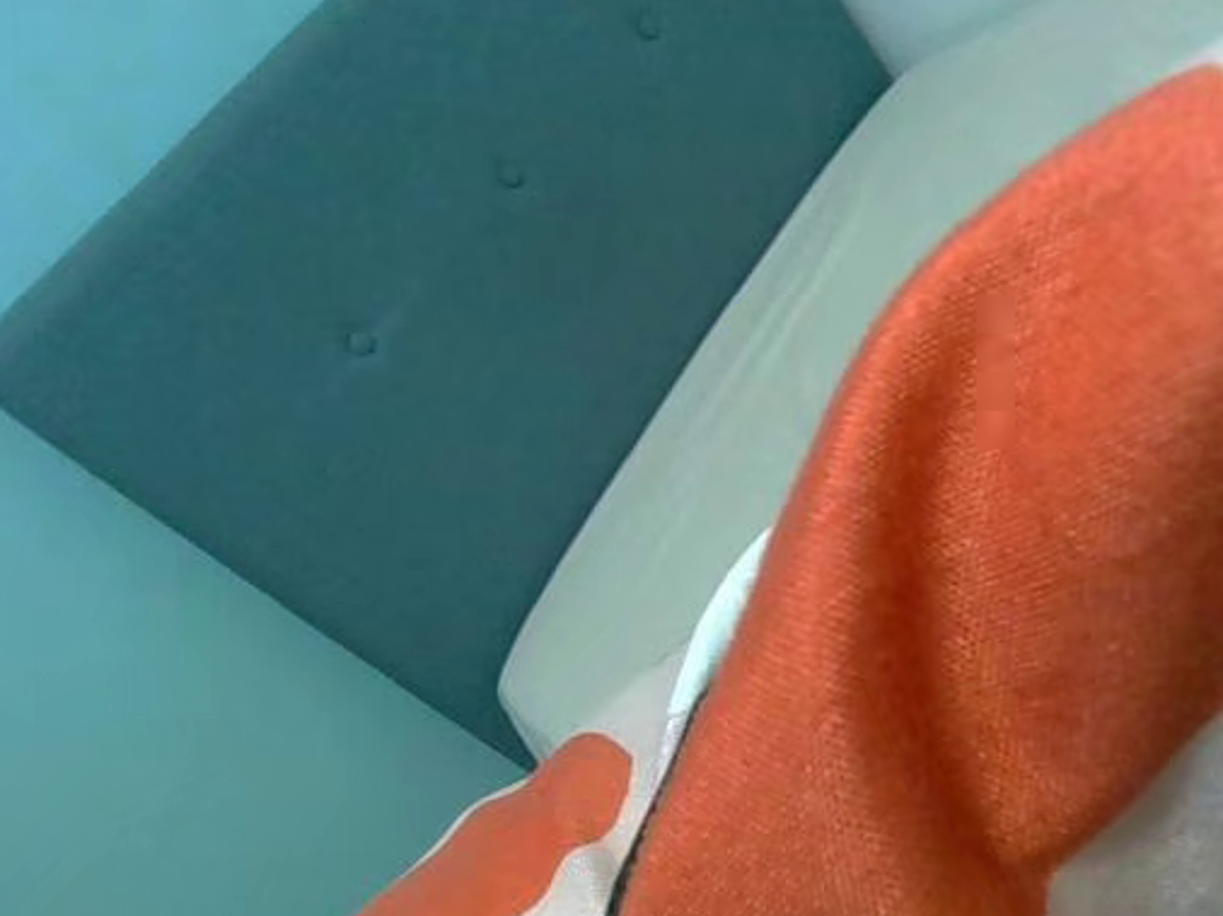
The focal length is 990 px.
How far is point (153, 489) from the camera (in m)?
0.82
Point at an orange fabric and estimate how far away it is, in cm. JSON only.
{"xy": [1084, 503], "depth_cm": 5.9}
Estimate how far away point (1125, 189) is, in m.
0.06
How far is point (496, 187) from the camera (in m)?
0.95
